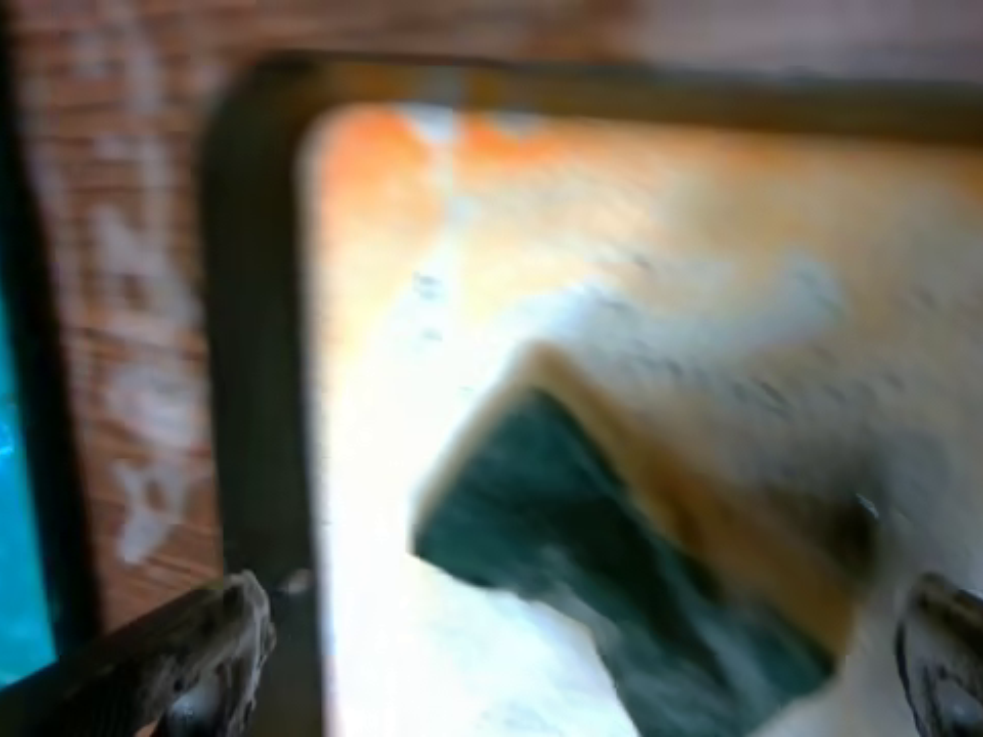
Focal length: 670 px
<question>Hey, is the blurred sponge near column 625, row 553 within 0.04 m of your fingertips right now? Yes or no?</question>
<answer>no</answer>
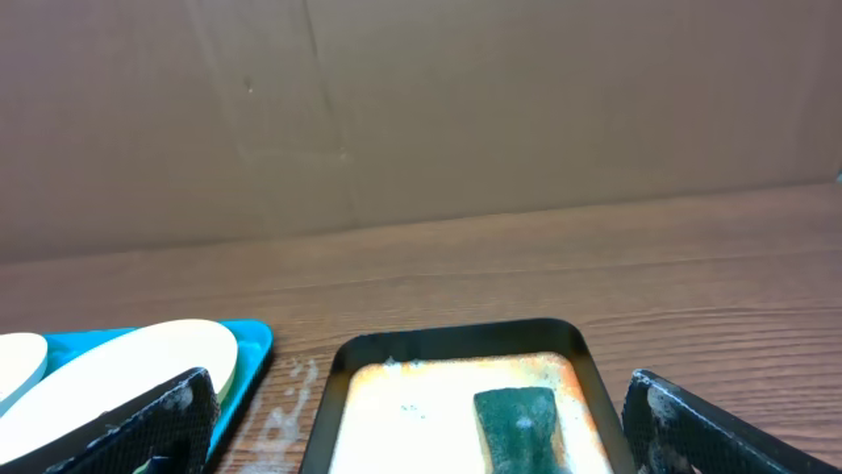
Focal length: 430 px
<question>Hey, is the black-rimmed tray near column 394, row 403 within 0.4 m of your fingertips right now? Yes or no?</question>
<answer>yes</answer>
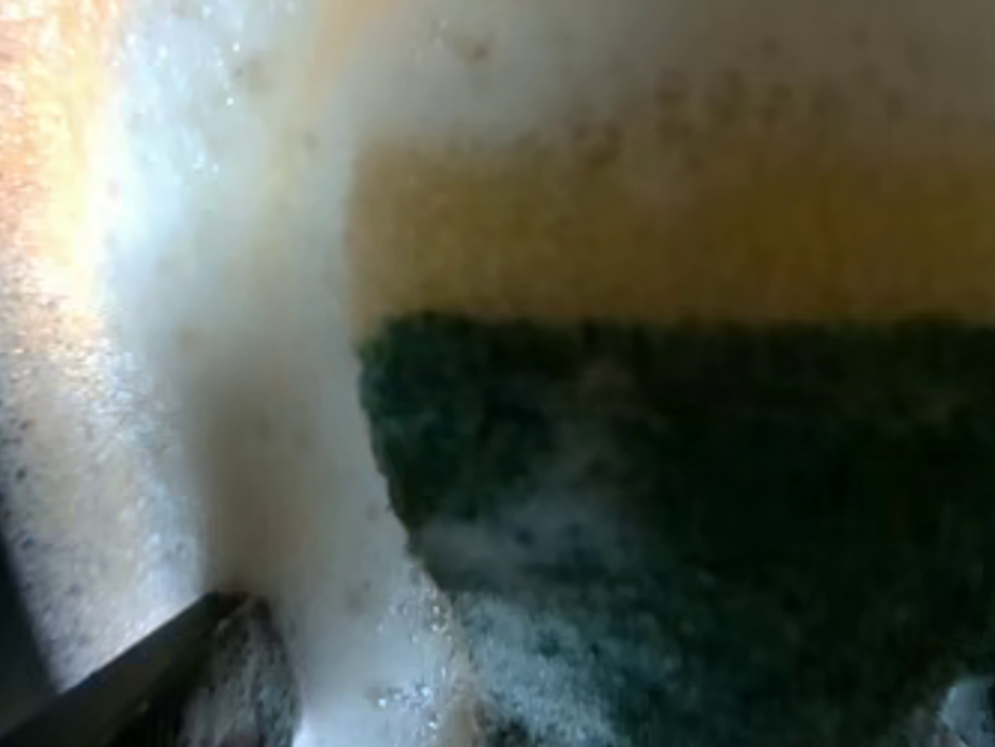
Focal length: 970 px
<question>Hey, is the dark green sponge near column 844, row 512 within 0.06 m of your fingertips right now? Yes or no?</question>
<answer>yes</answer>
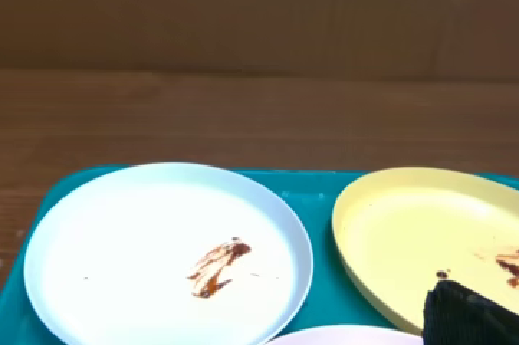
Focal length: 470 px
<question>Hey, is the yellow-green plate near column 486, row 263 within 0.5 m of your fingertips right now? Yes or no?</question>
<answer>yes</answer>
